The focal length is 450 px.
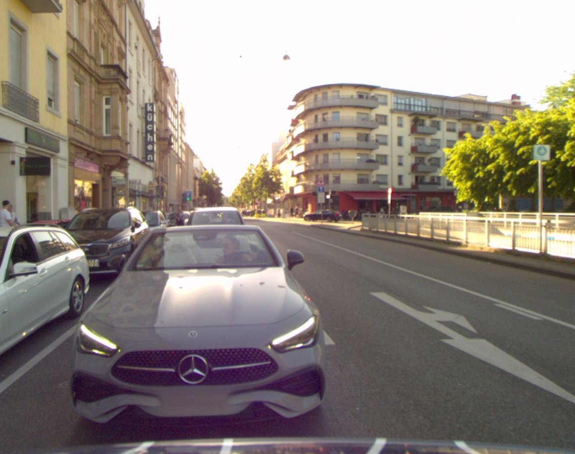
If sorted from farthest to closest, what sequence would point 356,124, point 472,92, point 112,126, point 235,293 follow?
point 472,92, point 356,124, point 112,126, point 235,293

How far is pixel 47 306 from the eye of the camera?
530 cm

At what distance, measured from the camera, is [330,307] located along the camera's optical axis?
764 cm

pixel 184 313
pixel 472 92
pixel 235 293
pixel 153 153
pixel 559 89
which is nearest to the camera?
pixel 184 313

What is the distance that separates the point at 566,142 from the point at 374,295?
25406mm

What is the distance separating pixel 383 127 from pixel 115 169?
4777cm

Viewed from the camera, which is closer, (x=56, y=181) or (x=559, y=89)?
(x=56, y=181)

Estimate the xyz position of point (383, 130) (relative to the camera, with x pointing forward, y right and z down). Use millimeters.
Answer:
(65282, 12825, -13533)

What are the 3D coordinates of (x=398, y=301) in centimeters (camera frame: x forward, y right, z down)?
(815, 182, 128)

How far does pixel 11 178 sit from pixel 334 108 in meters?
53.0

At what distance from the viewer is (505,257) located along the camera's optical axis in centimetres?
1466

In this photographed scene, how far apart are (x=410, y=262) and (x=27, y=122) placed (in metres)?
12.9

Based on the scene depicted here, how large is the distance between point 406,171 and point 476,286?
59.9 metres

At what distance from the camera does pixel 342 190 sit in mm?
62838

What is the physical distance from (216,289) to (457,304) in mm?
5525

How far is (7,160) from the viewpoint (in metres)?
13.2

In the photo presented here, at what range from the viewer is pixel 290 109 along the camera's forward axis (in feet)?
246

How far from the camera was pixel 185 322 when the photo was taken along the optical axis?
3129 millimetres

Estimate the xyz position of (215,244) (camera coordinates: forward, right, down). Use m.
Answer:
(4.71, -0.79, 0.19)

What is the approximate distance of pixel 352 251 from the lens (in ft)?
56.5

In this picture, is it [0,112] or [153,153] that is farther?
[153,153]

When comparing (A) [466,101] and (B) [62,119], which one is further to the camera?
(A) [466,101]

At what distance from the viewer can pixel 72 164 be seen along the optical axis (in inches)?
718
